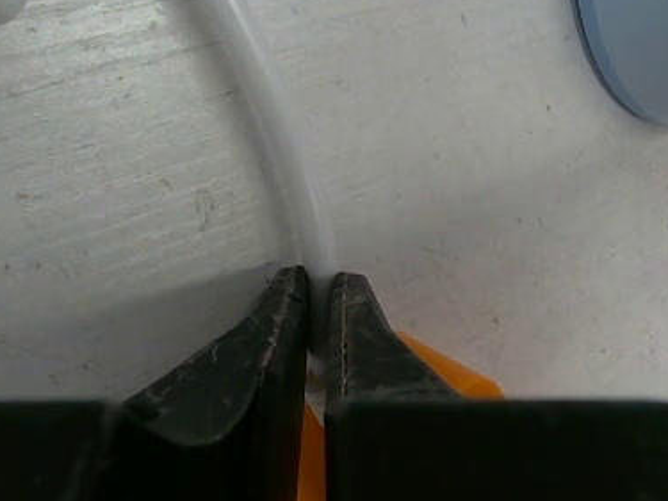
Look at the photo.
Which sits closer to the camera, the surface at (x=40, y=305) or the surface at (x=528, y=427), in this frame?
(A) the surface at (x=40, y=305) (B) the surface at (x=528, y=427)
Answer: B
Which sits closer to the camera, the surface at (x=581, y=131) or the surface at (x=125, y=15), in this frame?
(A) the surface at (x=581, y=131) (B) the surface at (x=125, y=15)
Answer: B
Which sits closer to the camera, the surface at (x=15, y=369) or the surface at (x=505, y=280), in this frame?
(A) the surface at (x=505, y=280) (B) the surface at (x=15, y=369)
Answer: B
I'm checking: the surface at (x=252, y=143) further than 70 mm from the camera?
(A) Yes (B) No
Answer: A
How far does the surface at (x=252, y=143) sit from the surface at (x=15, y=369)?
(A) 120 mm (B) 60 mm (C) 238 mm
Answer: B
